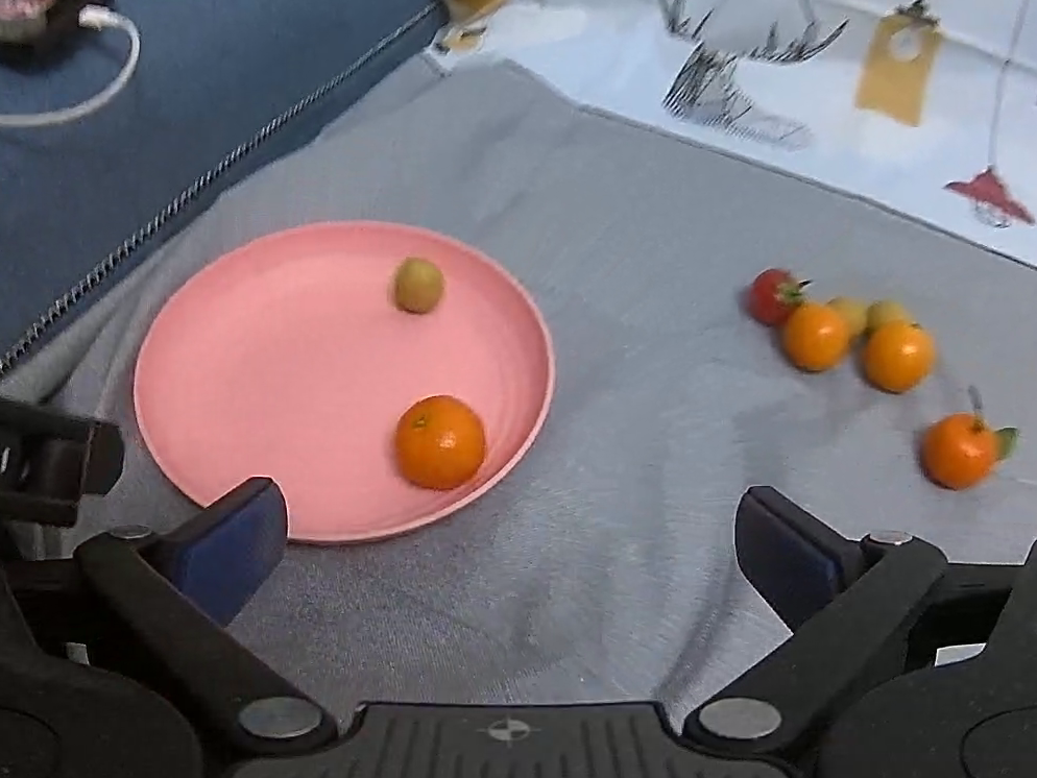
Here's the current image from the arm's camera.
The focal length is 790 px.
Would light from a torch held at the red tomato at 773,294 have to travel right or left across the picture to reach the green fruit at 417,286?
Left
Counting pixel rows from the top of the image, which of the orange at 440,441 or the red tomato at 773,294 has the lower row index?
The red tomato
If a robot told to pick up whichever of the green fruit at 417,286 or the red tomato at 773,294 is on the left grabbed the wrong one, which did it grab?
The red tomato
